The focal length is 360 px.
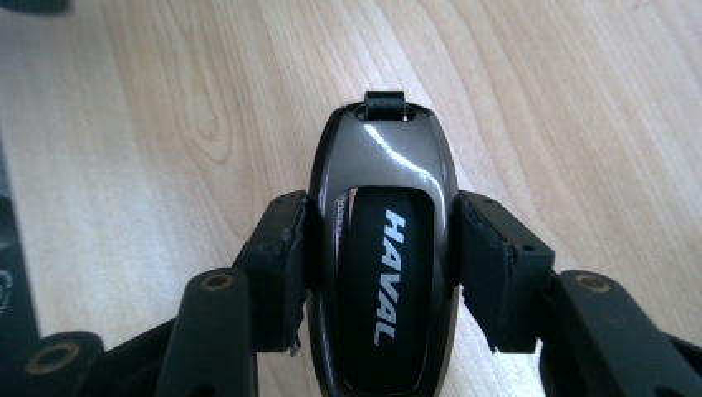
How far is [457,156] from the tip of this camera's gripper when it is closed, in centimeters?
6.7

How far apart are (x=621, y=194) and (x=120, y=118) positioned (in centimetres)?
23.1

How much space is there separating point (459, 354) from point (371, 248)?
92 mm

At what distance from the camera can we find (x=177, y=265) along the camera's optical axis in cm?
15.8

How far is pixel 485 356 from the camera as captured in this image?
14.6 centimetres

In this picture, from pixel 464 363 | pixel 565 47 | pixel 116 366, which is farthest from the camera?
pixel 565 47

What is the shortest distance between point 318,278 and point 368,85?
0.112m

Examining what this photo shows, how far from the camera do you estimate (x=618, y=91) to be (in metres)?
0.163

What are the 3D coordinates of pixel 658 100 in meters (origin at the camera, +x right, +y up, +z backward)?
(0.139, 0.044, -0.161)

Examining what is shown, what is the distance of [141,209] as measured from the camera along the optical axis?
0.163 m

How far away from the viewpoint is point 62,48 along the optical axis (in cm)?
17.8

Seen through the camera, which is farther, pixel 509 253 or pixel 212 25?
pixel 212 25

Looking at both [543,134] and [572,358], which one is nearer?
[572,358]

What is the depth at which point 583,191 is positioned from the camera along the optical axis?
15.6cm

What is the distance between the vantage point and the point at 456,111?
164 mm

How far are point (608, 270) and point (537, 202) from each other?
40mm

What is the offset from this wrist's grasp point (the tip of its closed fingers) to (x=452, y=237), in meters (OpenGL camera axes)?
(0.015, -0.002, 0.030)

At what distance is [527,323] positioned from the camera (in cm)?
6.9

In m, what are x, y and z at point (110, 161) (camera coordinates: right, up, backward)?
(-0.112, 0.017, -0.167)

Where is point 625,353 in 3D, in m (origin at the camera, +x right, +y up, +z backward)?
(0.038, -0.021, -0.049)

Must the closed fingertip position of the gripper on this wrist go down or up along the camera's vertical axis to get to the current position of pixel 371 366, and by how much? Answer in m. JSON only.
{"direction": "down", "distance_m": 0.034}

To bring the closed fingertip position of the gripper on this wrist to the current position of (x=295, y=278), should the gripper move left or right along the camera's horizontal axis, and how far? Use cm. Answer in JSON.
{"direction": "left", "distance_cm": 2.0}

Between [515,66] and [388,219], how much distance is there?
127mm

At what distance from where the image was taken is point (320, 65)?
0.560 feet

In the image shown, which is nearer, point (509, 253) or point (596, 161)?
point (509, 253)

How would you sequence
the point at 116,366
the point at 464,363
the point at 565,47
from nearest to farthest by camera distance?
the point at 116,366, the point at 464,363, the point at 565,47

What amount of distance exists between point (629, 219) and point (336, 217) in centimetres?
14.2
